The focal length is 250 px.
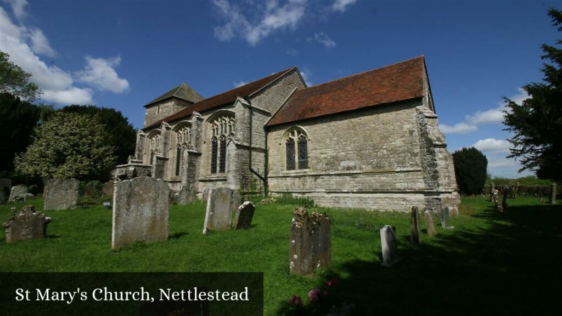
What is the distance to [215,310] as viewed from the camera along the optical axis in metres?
3.49

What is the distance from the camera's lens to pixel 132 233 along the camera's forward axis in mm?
6066

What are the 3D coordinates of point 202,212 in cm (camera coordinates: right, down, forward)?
(-358, 250, 1154)

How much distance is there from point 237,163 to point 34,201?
39.7ft

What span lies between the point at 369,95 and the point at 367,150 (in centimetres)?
331

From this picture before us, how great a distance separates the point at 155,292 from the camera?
12.7 ft

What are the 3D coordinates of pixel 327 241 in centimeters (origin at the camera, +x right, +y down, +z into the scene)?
(95, 172, 520)

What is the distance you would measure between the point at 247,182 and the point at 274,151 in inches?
113

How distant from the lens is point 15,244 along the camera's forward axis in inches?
232

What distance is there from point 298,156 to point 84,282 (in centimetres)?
1308

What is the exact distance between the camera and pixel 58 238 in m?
6.60

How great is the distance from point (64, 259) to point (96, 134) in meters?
25.3

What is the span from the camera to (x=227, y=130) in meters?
18.4

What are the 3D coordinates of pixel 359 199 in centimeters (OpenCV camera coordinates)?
(420, 221, 1345)

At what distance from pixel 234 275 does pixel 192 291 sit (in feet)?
7.67

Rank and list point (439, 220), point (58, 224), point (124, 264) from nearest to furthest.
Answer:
point (124, 264)
point (58, 224)
point (439, 220)

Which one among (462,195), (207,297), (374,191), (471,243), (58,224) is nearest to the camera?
(207,297)

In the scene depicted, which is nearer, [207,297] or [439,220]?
[207,297]

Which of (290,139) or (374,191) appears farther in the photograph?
(290,139)

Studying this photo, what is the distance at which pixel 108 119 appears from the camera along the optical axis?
3322 cm

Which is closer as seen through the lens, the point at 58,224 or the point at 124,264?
the point at 124,264

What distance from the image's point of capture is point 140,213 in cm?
626

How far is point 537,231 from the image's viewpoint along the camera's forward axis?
8.47 m
